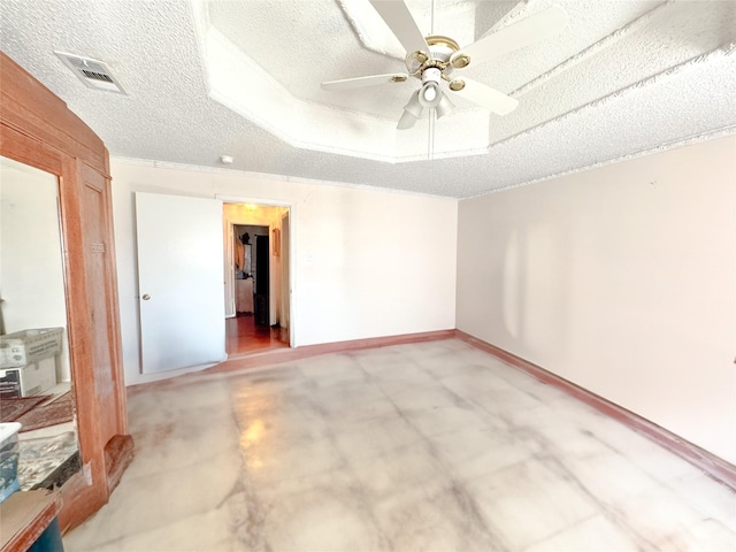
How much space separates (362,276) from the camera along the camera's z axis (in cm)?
422

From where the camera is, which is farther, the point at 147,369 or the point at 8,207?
the point at 147,369

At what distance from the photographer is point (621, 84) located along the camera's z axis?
1.70 metres

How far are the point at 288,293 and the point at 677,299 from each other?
13.7ft

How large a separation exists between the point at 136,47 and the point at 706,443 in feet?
14.0

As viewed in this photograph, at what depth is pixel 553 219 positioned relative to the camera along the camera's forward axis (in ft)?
10.8

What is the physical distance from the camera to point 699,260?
7.15 ft

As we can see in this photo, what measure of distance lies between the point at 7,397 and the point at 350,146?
2.71 meters

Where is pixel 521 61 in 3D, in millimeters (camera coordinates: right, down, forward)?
(998, -1395, 1903)

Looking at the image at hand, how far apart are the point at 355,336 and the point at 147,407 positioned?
96.2 inches

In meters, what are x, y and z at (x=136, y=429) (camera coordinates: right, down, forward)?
(-1.88, 1.25, 2.38)

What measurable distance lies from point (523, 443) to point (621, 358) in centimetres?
131

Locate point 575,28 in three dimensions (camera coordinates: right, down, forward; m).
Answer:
(1.13, -1.35, 1.59)

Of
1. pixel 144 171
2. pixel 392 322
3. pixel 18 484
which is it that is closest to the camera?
pixel 18 484

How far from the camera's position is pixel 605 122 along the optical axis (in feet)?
6.67

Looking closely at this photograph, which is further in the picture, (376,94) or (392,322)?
(392,322)

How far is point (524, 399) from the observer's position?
9.64 ft

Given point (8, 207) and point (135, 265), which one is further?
point (135, 265)

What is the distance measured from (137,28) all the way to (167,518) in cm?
240

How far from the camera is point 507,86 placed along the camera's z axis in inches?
85.6

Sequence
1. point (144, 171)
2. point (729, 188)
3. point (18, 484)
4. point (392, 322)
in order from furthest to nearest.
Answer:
point (392, 322), point (144, 171), point (729, 188), point (18, 484)

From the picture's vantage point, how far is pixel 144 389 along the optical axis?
3.04m

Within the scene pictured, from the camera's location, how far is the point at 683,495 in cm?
183
